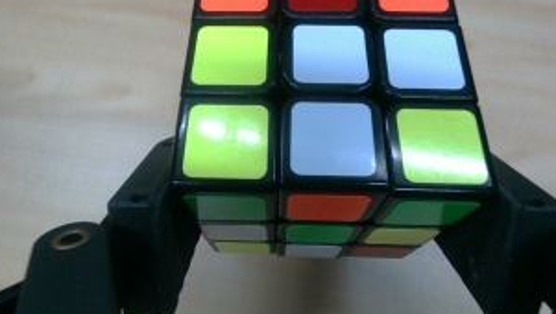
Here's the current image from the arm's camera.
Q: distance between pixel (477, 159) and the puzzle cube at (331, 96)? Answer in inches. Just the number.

1.0

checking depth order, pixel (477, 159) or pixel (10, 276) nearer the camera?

pixel (477, 159)

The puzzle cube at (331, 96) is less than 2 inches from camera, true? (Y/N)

N

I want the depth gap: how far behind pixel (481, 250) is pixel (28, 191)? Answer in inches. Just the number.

3.6

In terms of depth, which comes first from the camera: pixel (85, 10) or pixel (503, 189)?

pixel (503, 189)

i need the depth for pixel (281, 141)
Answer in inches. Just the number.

2.5

